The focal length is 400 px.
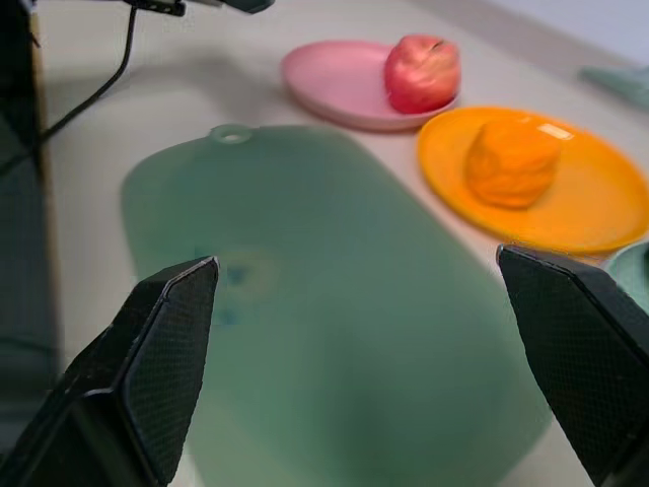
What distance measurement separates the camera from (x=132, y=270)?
0.25 meters

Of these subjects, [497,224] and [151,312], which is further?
[497,224]

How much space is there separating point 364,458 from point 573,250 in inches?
8.21

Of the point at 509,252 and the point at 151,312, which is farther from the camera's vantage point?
the point at 509,252

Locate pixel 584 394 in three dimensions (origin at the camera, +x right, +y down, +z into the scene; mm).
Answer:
(46, 26, 69)

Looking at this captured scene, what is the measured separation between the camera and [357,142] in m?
0.37

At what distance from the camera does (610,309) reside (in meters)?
0.07

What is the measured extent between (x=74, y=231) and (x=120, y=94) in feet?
0.63

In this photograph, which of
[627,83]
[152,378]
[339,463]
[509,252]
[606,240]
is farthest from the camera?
[627,83]

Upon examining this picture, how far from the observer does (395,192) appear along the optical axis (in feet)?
1.05

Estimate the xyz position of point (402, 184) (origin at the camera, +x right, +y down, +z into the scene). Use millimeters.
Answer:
(68, -48, 330)

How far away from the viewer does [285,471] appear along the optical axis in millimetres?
177

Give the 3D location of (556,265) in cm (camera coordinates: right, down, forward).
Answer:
(4.7, 0.4, 7.9)

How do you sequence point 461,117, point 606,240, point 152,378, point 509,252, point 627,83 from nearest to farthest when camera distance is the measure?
point 152,378
point 509,252
point 606,240
point 461,117
point 627,83

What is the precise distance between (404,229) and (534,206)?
11.5 cm

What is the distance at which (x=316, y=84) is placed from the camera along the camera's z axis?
0.44 metres

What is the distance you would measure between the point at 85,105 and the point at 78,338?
0.846ft

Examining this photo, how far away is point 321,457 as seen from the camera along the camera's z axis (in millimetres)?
182

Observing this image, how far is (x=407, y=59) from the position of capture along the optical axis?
1.287 ft

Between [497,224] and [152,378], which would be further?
[497,224]

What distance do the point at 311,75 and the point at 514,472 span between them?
1.351 ft

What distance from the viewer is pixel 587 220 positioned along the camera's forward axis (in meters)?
0.31
